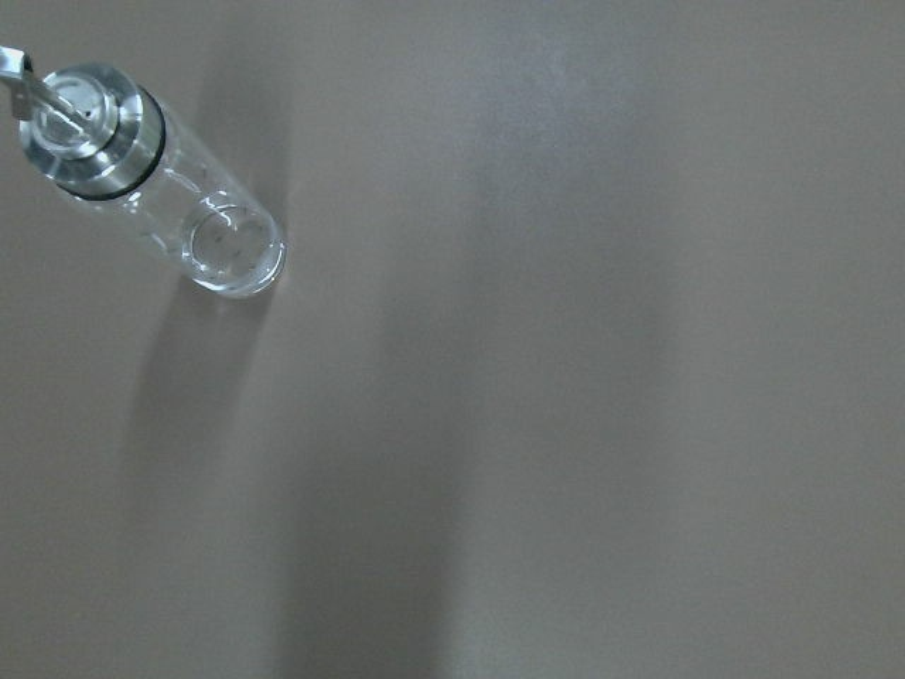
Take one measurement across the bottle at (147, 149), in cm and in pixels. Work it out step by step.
True size ≈ 5.4 cm
Endpoints: (97, 216), (175, 113)
Size in the image = √((175 - 97)² + (216 - 113)²) = 129 px
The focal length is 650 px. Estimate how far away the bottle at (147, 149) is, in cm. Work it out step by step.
Distance from the camera = focal length × true size / size in the image = 650 × 5.4 / 129 = 27.2 cm
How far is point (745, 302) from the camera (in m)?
0.395
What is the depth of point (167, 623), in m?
0.378
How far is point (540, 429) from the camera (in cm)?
38.8
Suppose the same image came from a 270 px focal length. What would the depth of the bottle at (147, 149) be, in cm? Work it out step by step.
Distance from the camera = focal length × true size / size in the image = 270 × 5.4 / 129 = 11.3 cm
